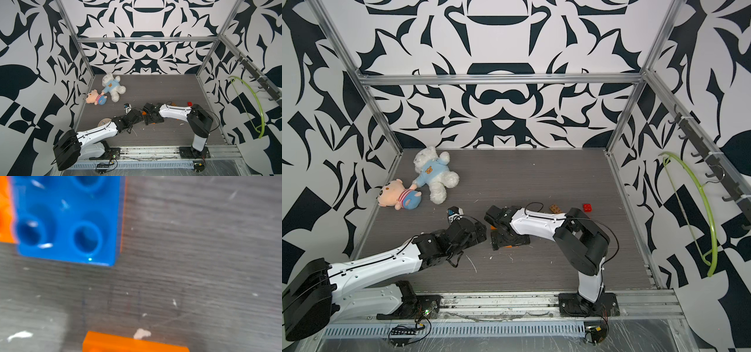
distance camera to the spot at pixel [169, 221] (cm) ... 7
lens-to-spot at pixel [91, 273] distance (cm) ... 8
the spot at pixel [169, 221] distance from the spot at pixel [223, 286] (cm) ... 4
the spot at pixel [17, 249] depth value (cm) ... 8
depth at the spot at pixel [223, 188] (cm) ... 7
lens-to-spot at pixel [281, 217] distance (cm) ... 7
